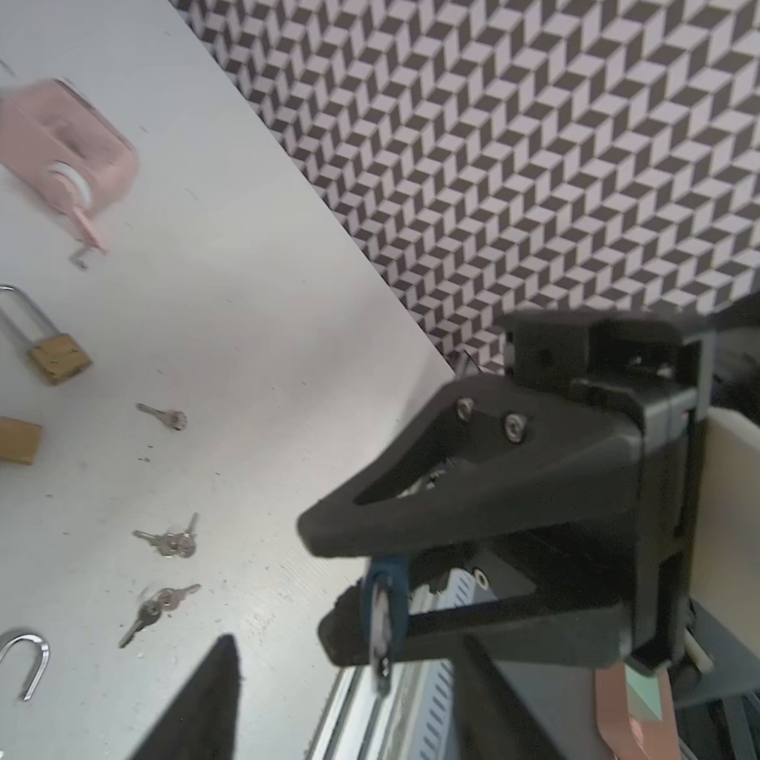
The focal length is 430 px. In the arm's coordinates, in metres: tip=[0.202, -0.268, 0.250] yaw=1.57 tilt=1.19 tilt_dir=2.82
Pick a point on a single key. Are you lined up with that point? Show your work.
Single key: pixel (163, 418)
Going straight down, the gripper lands at: (85, 711)
Gap right in the image ~ 0.002 m
Gap up in the image ~ 0.181 m
Image right, in the arm's axes = (cos(yaw), sin(yaw)) = (cos(1.57), sin(1.57)) = (0.001, 1.000)
Image up, in the arm's axes = (-sin(yaw), cos(yaw)) = (-1.000, 0.001)
Move = gap right * image right + gap up * image up = 0.002 * (0.001, 1.000) + 0.181 * (-1.000, 0.001) = (-0.181, 0.002) m
Goal = tip + move = (0.202, -0.268) + (-0.181, 0.002) = (0.021, -0.266) m
Length of the move = sqrt((-0.181)**2 + 0.002**2) = 0.181 m
Lined up (within 0.02 m)? 0.181 >= 0.02, so no
